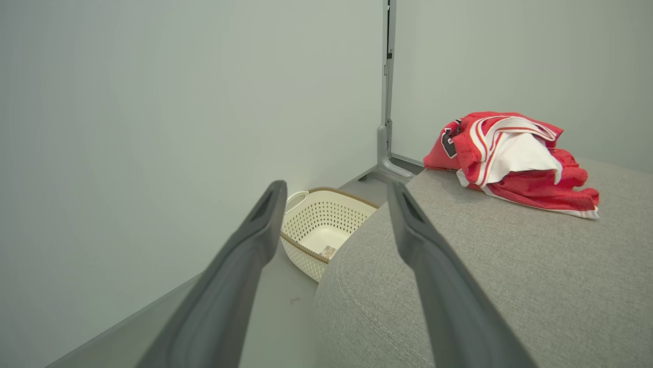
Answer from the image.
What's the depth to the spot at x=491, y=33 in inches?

26.9 inches

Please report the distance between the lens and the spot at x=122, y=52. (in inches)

15.6 inches

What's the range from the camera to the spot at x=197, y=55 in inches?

18.7 inches

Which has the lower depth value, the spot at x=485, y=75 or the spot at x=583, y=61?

The spot at x=583, y=61

